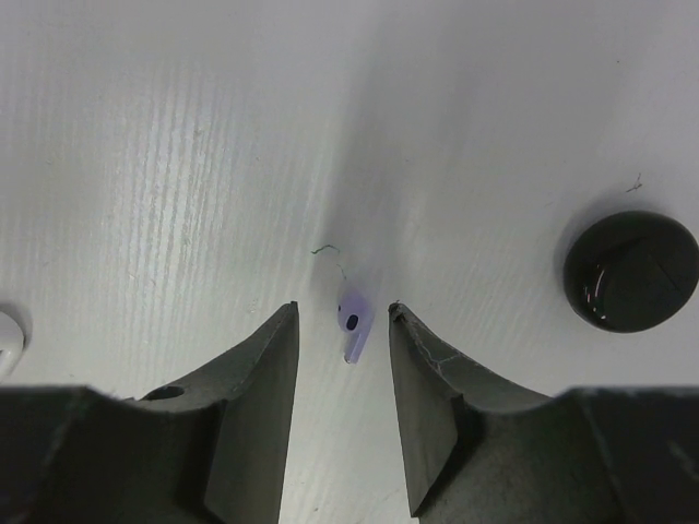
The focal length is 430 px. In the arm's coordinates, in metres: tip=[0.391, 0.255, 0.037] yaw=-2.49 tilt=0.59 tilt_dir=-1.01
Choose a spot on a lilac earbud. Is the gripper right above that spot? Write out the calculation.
Lilac earbud: at (355, 313)
Where the gripper would land: (341, 288)
Offset right in the picture: about 0.006 m
Offset up in the picture: about -0.011 m
Picture right, in the arm's axes = (cos(yaw), sin(yaw)) = (cos(-2.49), sin(-2.49)) = (-0.795, -0.606)
Picture up, in the arm's axes = (-sin(yaw), cos(yaw)) = (0.606, -0.795)
Move = offset right * picture right + offset up * picture up = 0.006 * (-0.795, -0.606) + (-0.011) * (0.606, -0.795) = (-0.011, 0.005) m
Target = tip + move = (0.391, 0.255) + (-0.011, 0.005) = (0.380, 0.260) m
Distance to move = sqrt((-0.011)^2 + 0.005^2) = 0.012 m
Lined up (within 0.02 m)? 0.012 < 0.02, so yes
